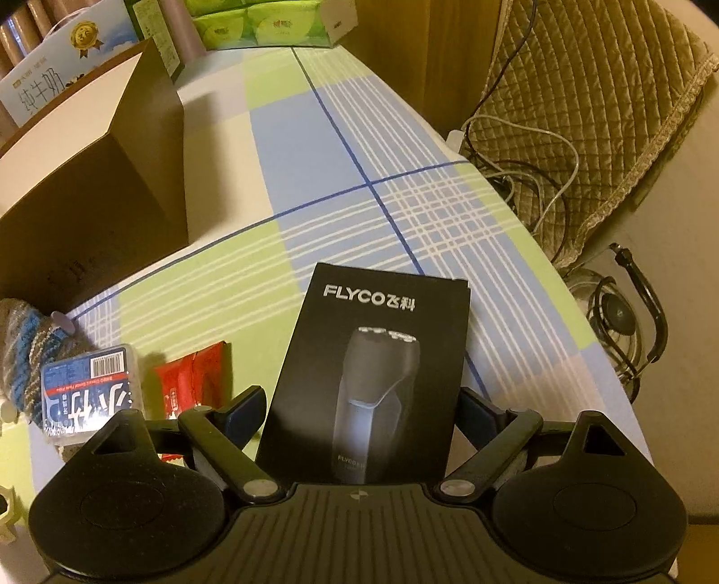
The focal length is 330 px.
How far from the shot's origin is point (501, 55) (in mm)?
508

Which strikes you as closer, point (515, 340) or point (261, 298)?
point (515, 340)

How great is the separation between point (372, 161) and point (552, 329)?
0.186 m

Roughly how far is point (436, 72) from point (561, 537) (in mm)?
843

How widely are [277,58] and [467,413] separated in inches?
19.21

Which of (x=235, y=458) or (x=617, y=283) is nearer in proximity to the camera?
(x=235, y=458)

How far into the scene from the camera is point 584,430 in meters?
0.068

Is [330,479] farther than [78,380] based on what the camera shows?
No

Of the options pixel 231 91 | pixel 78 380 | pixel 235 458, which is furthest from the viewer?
pixel 231 91

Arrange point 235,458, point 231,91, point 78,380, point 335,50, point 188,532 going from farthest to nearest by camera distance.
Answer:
point 335,50, point 231,91, point 78,380, point 235,458, point 188,532

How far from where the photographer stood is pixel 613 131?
1.239 feet

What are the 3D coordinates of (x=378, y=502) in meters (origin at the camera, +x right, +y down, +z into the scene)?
(0.004, 0.035, 0.053)

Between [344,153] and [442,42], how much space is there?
0.578 metres

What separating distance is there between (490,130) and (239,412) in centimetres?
81.1

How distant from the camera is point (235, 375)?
0.191 meters

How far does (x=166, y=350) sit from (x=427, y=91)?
778 millimetres

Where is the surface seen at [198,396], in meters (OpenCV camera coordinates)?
(-0.086, 0.046, 0.161)

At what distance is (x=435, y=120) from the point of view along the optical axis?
29.78 inches

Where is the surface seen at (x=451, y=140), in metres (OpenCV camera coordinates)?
(0.176, -0.323, 0.563)

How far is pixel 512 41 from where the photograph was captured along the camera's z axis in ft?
1.510

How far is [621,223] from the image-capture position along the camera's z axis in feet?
1.694

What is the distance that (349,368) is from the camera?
120mm

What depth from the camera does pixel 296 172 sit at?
10.07 inches
